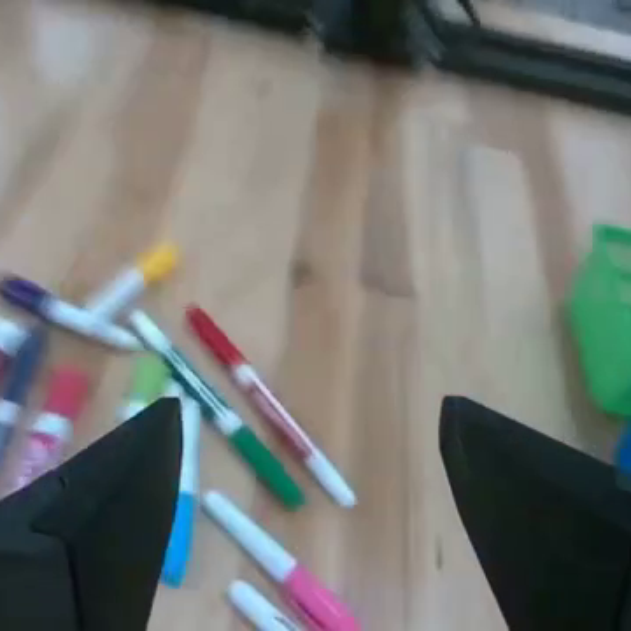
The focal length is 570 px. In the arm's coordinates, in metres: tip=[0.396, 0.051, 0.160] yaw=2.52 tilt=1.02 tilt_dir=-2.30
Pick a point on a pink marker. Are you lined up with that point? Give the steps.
Pink marker: at (51, 432)
Spot straight below the gripper: (214, 601)
Error right in the image ≈ -0.082 m
Error up in the image ≈ 0.068 m
Image right, in the arm's axes = (cos(yaw), sin(yaw)) = (cos(2.52), sin(2.52)) = (-0.813, 0.582)
Image up, in the arm's axes = (-sin(yaw), cos(yaw)) = (-0.582, -0.813)
Move = error right × image right + error up × image up = -0.082 × (-0.813, 0.582) + 0.068 × (-0.582, -0.813) = (0.027, -0.103) m
Goal = tip + move = (0.396, 0.051) + (0.027, -0.103) = (0.423, -0.052) m
Length of the move = √(0.027² + (-0.103)²) = 0.106 m
Lined up (within 0.02 m)? 0.106 ≥ 0.02, so no
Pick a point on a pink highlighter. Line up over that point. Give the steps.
Pink highlighter: at (281, 570)
Spot straight below the gripper: (214, 601)
Error right in the image ≈ 0.027 m
Error up in the image ≈ 0.012 m
Image right, in the arm's axes = (cos(yaw), sin(yaw)) = (cos(2.52), sin(2.52)) = (-0.813, 0.582)
Image up, in the arm's axes = (-sin(yaw), cos(yaw)) = (-0.582, -0.813)
Move = error right × image right + error up × image up = 0.027 × (-0.813, 0.582) + 0.012 × (-0.582, -0.813) = (-0.029, 0.006) m
Goal = tip + move = (0.396, 0.051) + (-0.029, 0.006) = (0.367, 0.057) m
Length of the move = √((-0.029)² + 0.006²) = 0.030 m
Lined up already (within 0.02 m)? 0.030 ≥ 0.02, so no
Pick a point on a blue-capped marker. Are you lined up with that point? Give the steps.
Blue-capped marker: at (4, 409)
Spot straight below the gripper: (214, 601)
Error right in the image ≈ -0.107 m
Error up in the image ≈ 0.079 m
Image right, in the arm's axes = (cos(yaw), sin(yaw)) = (cos(2.52), sin(2.52)) = (-0.813, 0.582)
Image up, in the arm's axes = (-sin(yaw), cos(yaw)) = (-0.582, -0.813)
Move = error right × image right + error up × image up = -0.107 × (-0.813, 0.582) + 0.079 × (-0.582, -0.813) = (0.041, -0.127) m
Goal = tip + move = (0.396, 0.051) + (0.041, -0.127) = (0.437, -0.076) m
Length of the move = √(0.041² + (-0.127)²) = 0.133 m
Lined up (within 0.02 m)? 0.133 ≥ 0.02, so no
